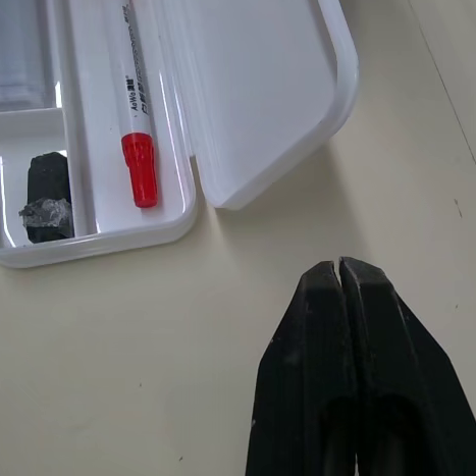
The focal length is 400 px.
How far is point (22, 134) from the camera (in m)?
0.18
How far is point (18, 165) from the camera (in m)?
0.17
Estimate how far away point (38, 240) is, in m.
0.16
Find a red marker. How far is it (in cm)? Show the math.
Position in the image: (131, 94)
Edges: (116, 98), (147, 94)
Size in the image = sqrt((147 - 116)^2 + (98 - 94)^2) = 31 px
Physical size: about 1.4 cm
Depth = focal length * physical size / size in the image = 400 * 1.4 / 31 = 18.1 cm
